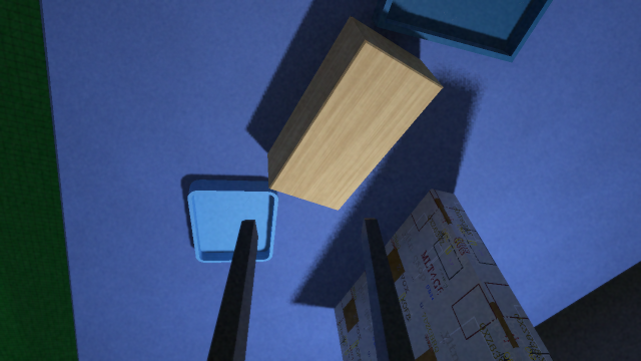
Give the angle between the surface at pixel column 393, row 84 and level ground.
0°.

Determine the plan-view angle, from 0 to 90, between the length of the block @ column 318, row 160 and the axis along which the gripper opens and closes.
60°.

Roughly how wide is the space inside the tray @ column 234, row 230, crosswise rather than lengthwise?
6.1 centimeters.

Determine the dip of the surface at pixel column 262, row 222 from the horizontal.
0°.

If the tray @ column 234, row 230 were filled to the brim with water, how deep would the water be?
0.9 centimeters.

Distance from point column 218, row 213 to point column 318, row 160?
11.4 centimeters.

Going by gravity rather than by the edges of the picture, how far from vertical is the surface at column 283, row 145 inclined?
0°.

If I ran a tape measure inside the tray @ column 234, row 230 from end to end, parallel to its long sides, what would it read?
8.5 centimeters.

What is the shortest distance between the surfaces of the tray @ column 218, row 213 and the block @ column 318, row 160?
2.4 centimeters.

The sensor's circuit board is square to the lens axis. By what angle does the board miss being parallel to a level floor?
43°.

